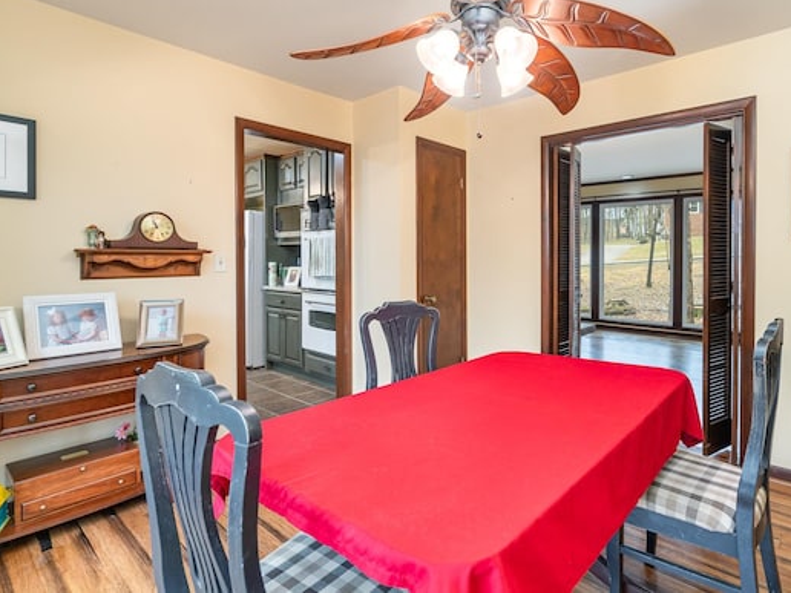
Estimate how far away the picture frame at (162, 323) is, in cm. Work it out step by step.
Opposite edges: (160, 299), (160, 347)
Real size ≈ 25.0 cm
Size in pixels = 347 - 299 = 48 px
Focal length ≈ 470 px
Depth = focal length · real size / size in pixels = 470 · 25.0 / 48 = 244.8 cm
